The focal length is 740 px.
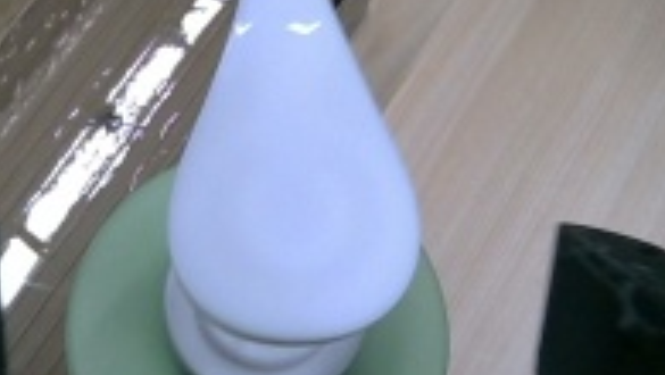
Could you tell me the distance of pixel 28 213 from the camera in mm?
333

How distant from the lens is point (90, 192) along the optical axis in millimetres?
341

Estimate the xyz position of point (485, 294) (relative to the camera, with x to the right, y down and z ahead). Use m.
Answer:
(0.069, 0.050, 0.353)

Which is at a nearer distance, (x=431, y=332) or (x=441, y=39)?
(x=431, y=332)

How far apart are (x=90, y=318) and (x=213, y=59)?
249 mm

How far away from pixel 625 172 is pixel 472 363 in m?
0.124

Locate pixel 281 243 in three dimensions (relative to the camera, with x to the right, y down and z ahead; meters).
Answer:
(-0.006, 0.007, 0.090)

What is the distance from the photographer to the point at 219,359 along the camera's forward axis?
120 mm

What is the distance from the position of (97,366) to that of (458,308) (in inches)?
9.15

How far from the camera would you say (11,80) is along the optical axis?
355 mm

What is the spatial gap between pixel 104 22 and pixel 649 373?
13.57 inches

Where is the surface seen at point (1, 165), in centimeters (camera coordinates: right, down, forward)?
(-16.0, -1.1, 33.9)

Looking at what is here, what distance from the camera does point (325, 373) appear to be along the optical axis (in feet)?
0.418

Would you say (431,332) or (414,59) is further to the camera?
(414,59)

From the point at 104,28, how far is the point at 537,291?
0.247 metres

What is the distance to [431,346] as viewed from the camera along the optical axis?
0.502 ft

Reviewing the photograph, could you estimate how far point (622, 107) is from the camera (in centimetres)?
39.9

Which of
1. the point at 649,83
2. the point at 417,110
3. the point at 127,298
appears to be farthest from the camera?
the point at 649,83

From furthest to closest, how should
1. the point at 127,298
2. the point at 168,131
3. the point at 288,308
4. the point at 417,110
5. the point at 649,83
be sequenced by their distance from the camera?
the point at 649,83 → the point at 417,110 → the point at 168,131 → the point at 127,298 → the point at 288,308

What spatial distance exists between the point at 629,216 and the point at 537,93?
0.243 ft

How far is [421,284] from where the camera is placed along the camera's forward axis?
0.513ft

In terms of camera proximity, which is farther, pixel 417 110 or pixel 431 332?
pixel 417 110

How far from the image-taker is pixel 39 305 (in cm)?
31.9
